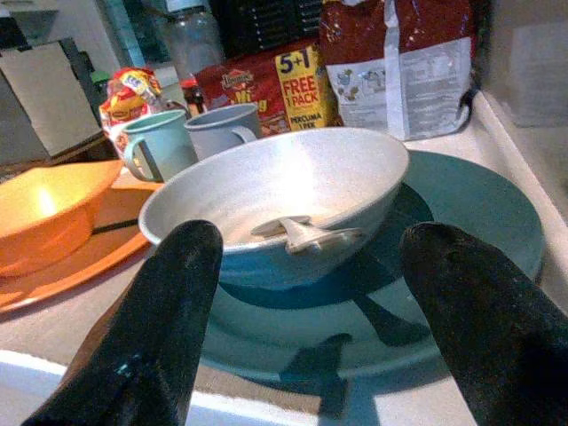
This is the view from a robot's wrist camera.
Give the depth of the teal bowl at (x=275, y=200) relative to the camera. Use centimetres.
26.5cm.
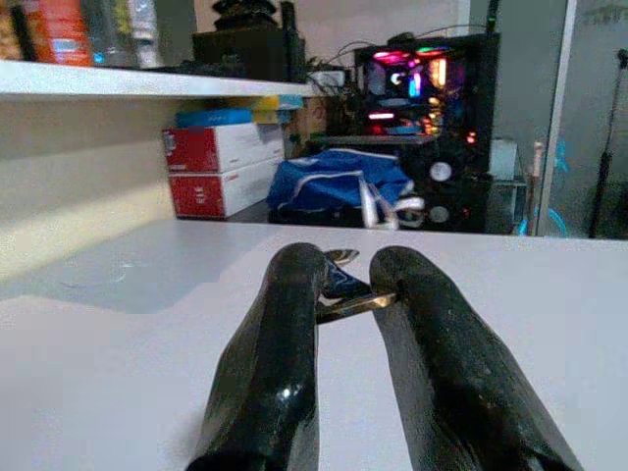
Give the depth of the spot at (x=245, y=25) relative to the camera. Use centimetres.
108.8cm.
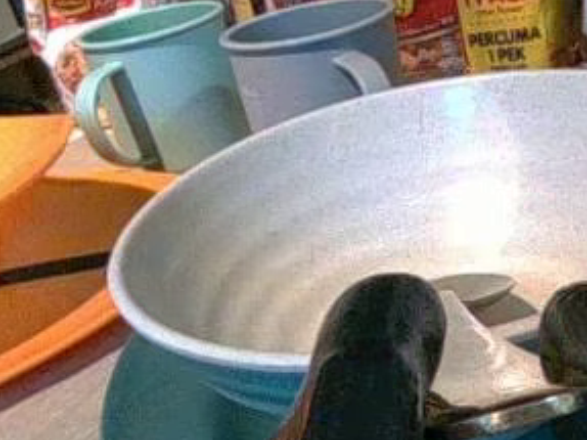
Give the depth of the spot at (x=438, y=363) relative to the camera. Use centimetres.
9.3cm.
